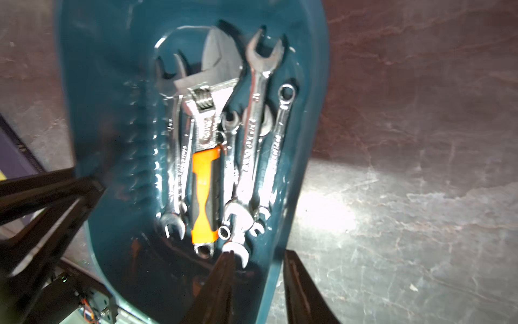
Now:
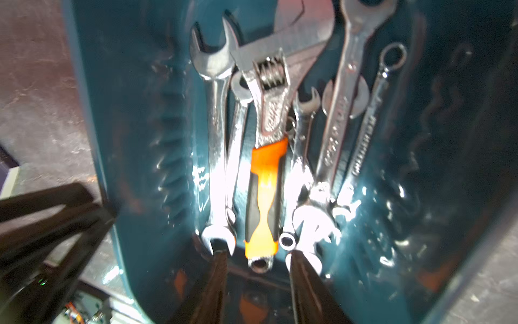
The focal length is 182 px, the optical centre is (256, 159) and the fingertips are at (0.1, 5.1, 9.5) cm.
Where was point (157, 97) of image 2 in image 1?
[131, 107]
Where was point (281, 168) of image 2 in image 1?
[216, 170]
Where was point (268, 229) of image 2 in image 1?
[206, 219]
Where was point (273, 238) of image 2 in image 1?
[211, 228]
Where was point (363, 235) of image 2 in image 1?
[277, 231]
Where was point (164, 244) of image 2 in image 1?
[129, 221]
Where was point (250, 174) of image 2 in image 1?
[192, 172]
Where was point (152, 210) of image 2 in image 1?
[122, 191]
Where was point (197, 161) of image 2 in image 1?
[159, 159]
